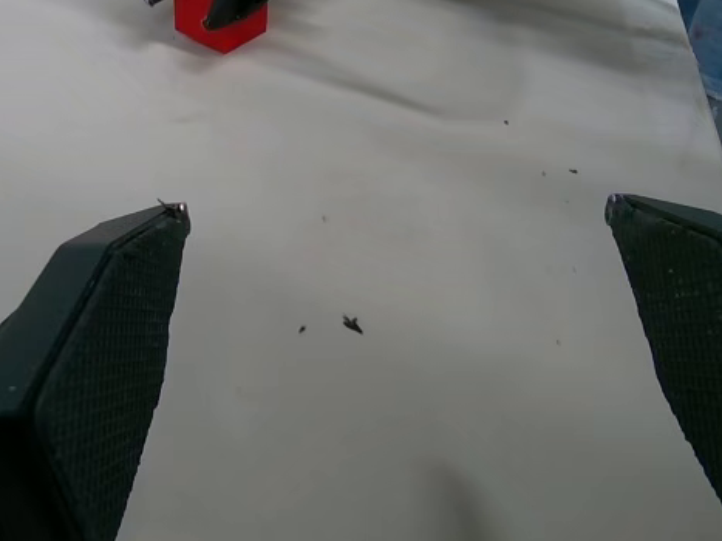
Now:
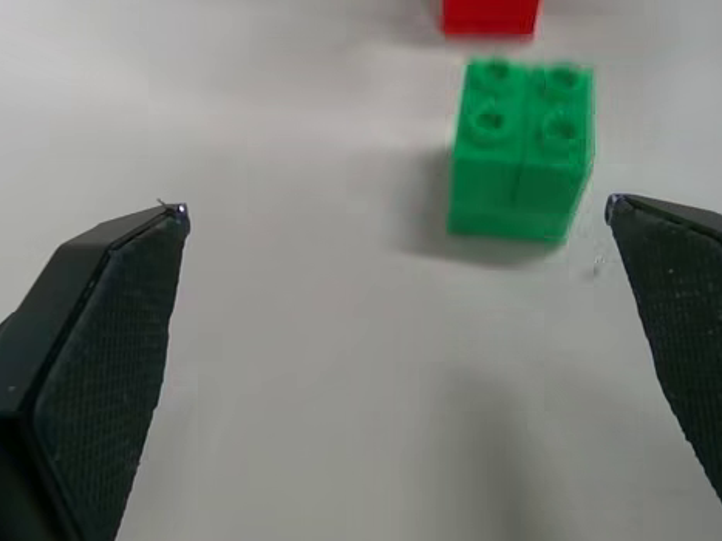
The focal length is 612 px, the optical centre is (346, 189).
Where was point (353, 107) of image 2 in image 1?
[163, 160]
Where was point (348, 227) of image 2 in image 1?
hidden
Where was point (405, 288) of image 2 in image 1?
hidden
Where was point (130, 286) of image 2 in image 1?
on the gripper
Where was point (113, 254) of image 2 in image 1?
on the gripper
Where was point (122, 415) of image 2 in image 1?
on the gripper
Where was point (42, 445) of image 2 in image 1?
on the gripper
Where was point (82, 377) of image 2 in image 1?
on the gripper
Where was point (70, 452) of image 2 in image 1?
on the gripper
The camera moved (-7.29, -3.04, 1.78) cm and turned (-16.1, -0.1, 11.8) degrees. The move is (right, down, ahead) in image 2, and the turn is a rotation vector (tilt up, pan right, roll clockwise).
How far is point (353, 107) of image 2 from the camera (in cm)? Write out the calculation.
Same point in image 1: (163, 160)
Lens distortion: small
Without the rotation = (163, 160) rotated by (16.1, 0.1, -11.8) degrees = (135, 23)
Disparity in x = 135 - 353 = -218 px
Pixels from centre = 135 - 346 = -211 px
Depth = (focal length * move right - pixels from centre * move ahead) / disparity = (612 * (-7.29) - (-211) * 1.78) / (-218) = (-4461.48 - (-375.58)) / (-218) = -4085.9 / (-218) = 18.7 cm
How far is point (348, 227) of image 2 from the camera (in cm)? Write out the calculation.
Same point in image 1: hidden, so can't triangulate
Estimated depth: about 16.3 cm
